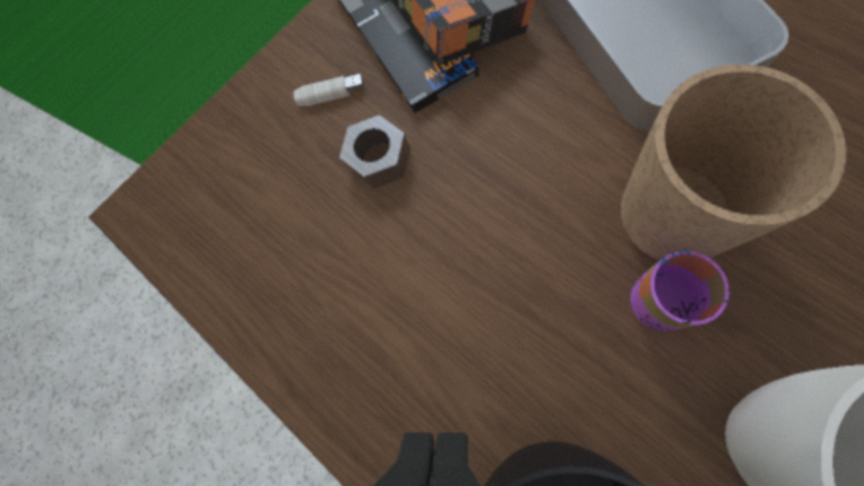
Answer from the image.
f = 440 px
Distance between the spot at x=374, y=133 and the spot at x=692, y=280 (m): 0.22 meters
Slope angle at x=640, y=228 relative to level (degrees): 86°
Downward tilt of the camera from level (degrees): 71°
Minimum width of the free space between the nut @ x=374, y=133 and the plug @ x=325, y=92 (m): 0.04 meters
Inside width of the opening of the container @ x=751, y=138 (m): 0.07 meters
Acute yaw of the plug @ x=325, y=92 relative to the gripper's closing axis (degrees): 12°
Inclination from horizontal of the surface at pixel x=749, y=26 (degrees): 90°
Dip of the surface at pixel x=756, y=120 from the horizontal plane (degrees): 87°
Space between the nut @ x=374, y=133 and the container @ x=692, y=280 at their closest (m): 0.16 meters
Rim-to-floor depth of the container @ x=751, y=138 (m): 0.09 meters
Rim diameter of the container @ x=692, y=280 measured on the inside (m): 0.03 meters
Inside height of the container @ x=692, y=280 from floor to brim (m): 0.04 meters
